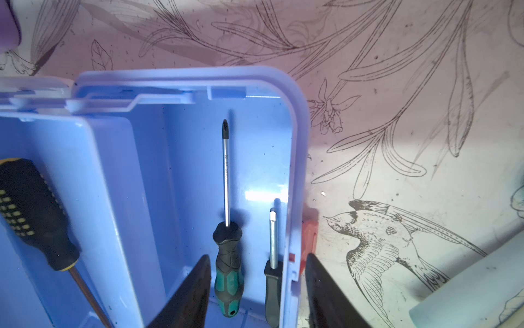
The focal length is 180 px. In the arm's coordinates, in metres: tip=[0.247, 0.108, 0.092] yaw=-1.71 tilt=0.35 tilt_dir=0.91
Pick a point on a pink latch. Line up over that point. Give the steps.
Pink latch: pixel (309, 236)
Where the gripper would land: (286, 191)
Gap right in the picture ≈ 0.024 m
Gap up in the picture ≈ -0.034 m
Picture right, in the arm's axes = (cos(yaw), sin(yaw)) = (cos(-1.71), sin(-1.71)) = (-0.139, -0.990)
Picture up, in the arm's axes = (-sin(yaw), cos(yaw)) = (0.990, -0.139)
Move = gap right * picture right + gap up * picture up = 0.024 * (-0.139, -0.990) + (-0.034) * (0.990, -0.139) = (-0.037, -0.019) m
Target = tip + move = (0.247, 0.108) + (-0.037, -0.019) = (0.210, 0.089) m
Length of the move = sqrt((-0.037)^2 + (-0.019)^2) = 0.042 m
Lined up before moving (within 0.02 m)? 0.042 >= 0.02, so no
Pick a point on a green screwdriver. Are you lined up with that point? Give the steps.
Green screwdriver: pixel (228, 269)
Where the gripper would land: (286, 191)
Gap right in the picture ≈ -0.051 m
Gap up in the picture ≈ -0.079 m
Picture right, in the arm's axes = (cos(yaw), sin(yaw)) = (cos(-1.71), sin(-1.71)) = (-0.139, -0.990)
Picture up, in the arm's axes = (-sin(yaw), cos(yaw)) = (0.990, -0.139)
Move = gap right * picture right + gap up * picture up = -0.051 * (-0.139, -0.990) + (-0.079) * (0.990, -0.139) = (-0.071, 0.061) m
Target = tip + move = (0.247, 0.108) + (-0.071, 0.061) = (0.176, 0.169) m
Length of the move = sqrt((-0.071)^2 + 0.061^2) = 0.094 m
Lined up (within 0.02 m)? 0.094 >= 0.02, so no
